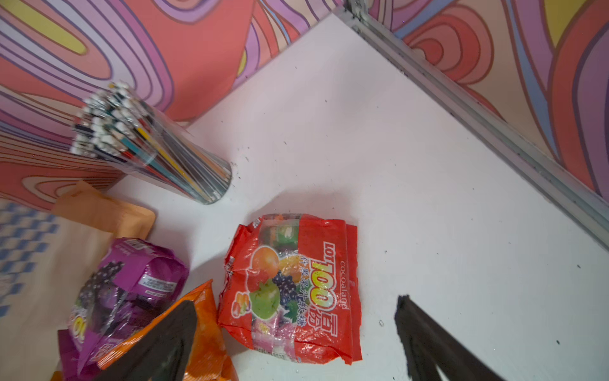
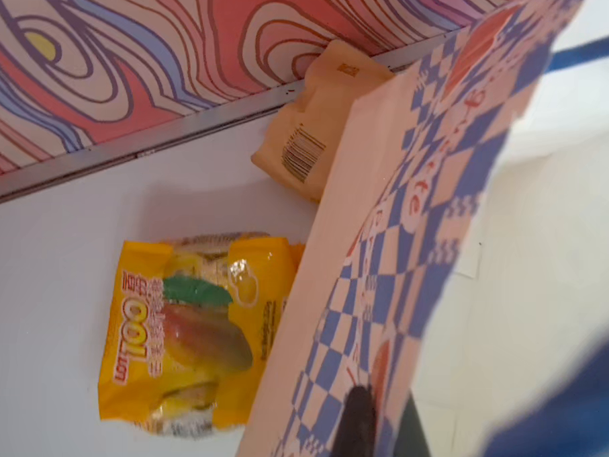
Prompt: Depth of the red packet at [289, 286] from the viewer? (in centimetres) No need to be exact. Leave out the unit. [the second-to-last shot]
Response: 23

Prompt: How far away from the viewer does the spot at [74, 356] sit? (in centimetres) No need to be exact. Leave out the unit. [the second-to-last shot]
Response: 29

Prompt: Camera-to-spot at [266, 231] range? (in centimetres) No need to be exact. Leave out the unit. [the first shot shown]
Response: 26

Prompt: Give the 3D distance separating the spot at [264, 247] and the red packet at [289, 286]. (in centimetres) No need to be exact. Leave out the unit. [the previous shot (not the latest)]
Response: 5

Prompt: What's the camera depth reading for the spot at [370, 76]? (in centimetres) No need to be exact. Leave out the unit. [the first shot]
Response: 34

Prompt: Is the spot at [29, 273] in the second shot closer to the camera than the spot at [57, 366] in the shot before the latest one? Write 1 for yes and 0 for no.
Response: 0

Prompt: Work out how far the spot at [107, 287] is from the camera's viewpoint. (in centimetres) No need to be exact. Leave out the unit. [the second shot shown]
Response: 47

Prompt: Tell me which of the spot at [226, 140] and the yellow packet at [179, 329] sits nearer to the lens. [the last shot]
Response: yellow packet at [179, 329]

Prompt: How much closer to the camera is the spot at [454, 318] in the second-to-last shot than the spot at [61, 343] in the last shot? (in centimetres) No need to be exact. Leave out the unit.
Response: 25

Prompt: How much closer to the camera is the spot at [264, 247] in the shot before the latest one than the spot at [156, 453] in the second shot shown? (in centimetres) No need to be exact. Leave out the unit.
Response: 18

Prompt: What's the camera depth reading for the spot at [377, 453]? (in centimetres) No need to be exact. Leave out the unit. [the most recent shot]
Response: 8

